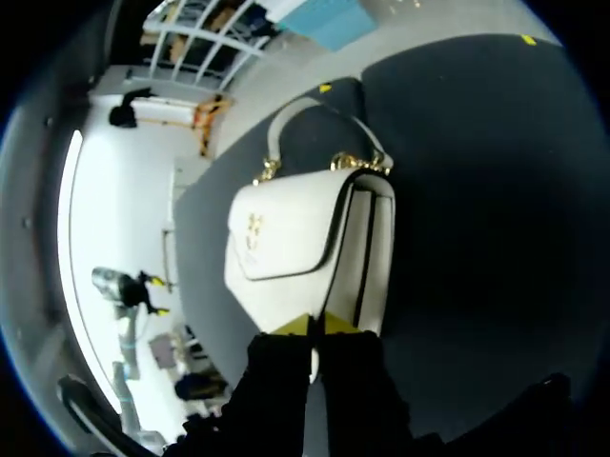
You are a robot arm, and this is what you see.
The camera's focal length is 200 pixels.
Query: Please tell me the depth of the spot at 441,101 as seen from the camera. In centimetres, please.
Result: Roughly 11.4 centimetres.
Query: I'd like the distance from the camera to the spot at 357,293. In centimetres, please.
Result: About 13.9 centimetres from the camera.
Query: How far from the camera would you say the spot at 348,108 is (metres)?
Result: Depth: 0.179 metres.
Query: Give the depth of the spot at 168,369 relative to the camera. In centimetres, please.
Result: Its depth is about 213.4 centimetres.
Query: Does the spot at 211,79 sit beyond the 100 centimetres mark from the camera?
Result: Yes
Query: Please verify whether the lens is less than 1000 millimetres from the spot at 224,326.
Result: Yes
